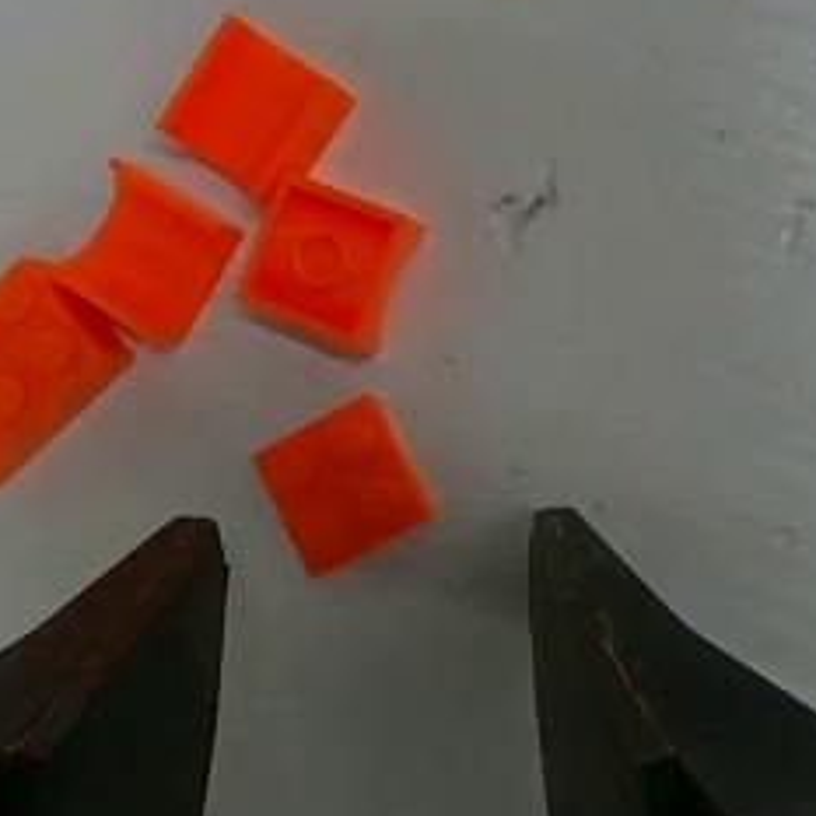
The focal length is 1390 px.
### If the picture were reflected across its vertical centre line, is the orange-red lego near (341,485) then to the left or right of the orange brick near (155,264)?
A. right
B. left
B

### A lid slides in horizontally and hides the orange brick near (155,264) only after hiding the orange-red lego near (341,485). From which side of the image does it enter: right or left?
A. left
B. right
B

